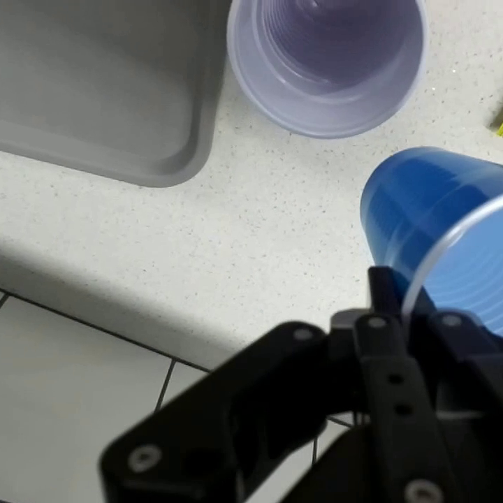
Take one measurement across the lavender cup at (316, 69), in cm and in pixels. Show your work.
Physical size ≈ 8.9 cm
Edges: (232, 69), (420, 69)
Apparent size = 420 - 232 = 188 px
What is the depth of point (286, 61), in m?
0.276
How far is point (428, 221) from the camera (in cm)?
15.2
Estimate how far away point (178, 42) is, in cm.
37.0
